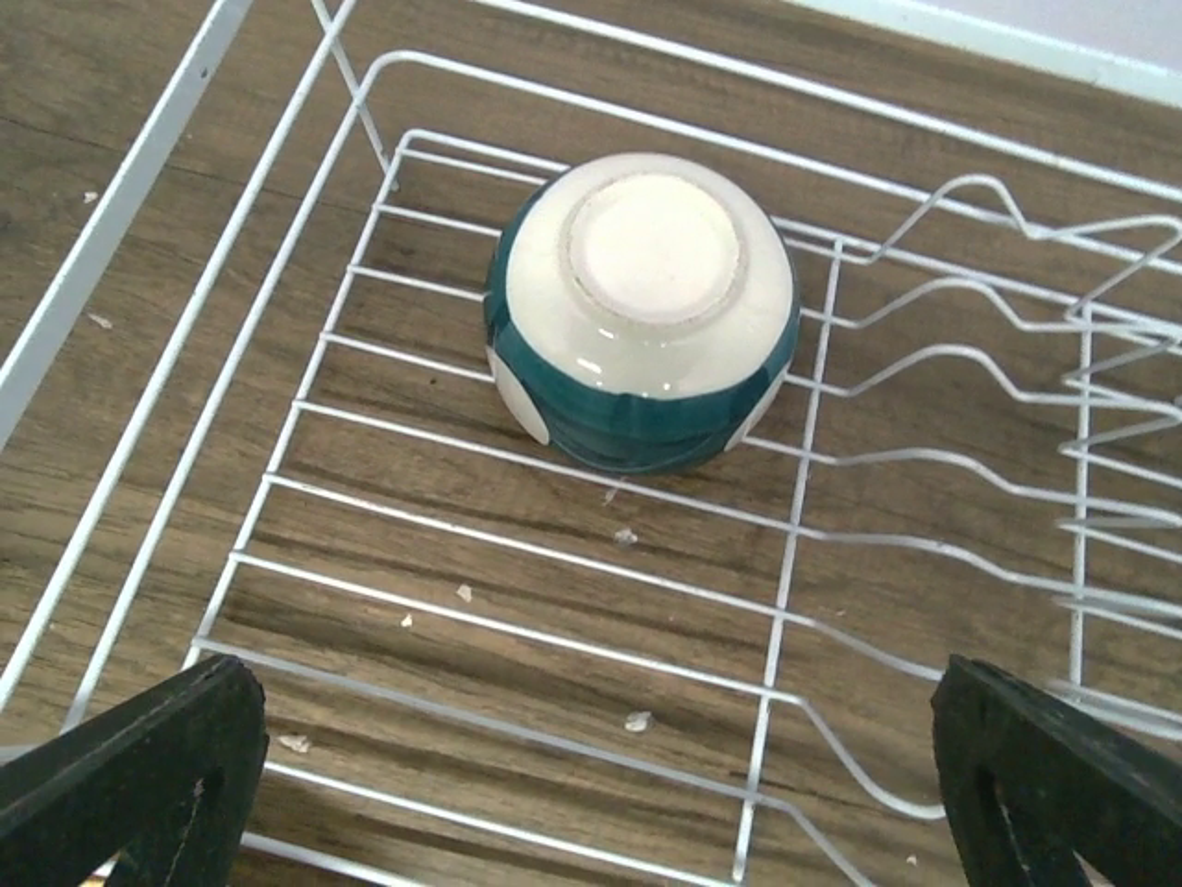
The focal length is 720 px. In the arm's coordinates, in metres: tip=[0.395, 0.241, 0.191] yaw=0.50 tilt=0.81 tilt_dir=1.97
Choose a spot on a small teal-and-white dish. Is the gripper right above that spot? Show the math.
Small teal-and-white dish: at (641, 303)
Going straight down, the gripper lands at: (549, 715)
Offset right in the image ≈ 0.022 m
Offset up in the image ≈ 0.116 m
Image right, in the arm's axes = (cos(yaw), sin(yaw)) = (cos(0.50), sin(0.50)) = (0.878, 0.479)
Image up, in the arm's axes = (-sin(yaw), cos(yaw)) = (-0.479, 0.878)
Move = offset right × image right + offset up × image up = 0.022 × (0.878, 0.479) + 0.116 × (-0.479, 0.878) = (-0.036, 0.112) m
Goal = tip + move = (0.395, 0.241) + (-0.036, 0.112) = (0.359, 0.353) m
Length of the move = √((-0.036)² + 0.112²) = 0.118 m
Lined up (within 0.02 m)? 0.118 ≥ 0.02, so no
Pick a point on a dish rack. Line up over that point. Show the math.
Dish rack: at (1118, 337)
Going straight down, the gripper lands at: (549, 715)
Offset right in the image ≈ 0.261 m
Offset up in the image ≈ 0.164 m
Image right, in the arm's axes = (cos(yaw), sin(yaw)) = (cos(0.50), sin(0.50)) = (0.878, 0.479)
Image up, in the arm's axes = (-sin(yaw), cos(yaw)) = (-0.479, 0.878)
Move = offset right × image right + offset up × image up = 0.261 × (0.878, 0.479) + 0.164 × (-0.479, 0.878) = (0.151, 0.269) m
Goal = tip + move = (0.395, 0.241) + (0.151, 0.269) = (0.546, 0.510) m
Length of the move = √(0.151² + 0.269²) = 0.308 m
Lined up before moving (within 0.02 m)? 0.308 ≥ 0.02, so no
